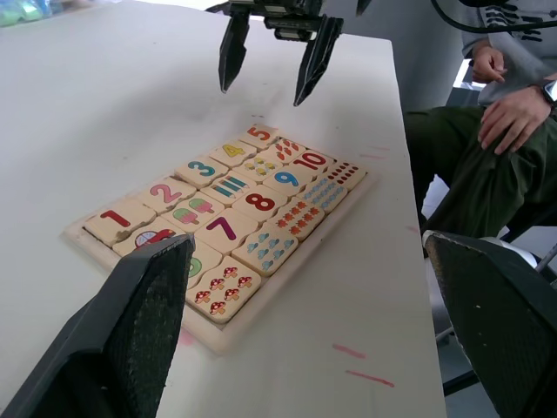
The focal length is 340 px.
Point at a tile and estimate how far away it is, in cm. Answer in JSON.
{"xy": [113, 225], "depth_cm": 21.1}
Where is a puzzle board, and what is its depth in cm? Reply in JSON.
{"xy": [259, 199], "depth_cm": 24.8}
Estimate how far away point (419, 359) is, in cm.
17.1
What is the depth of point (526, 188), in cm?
77.8
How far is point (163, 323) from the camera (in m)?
0.077
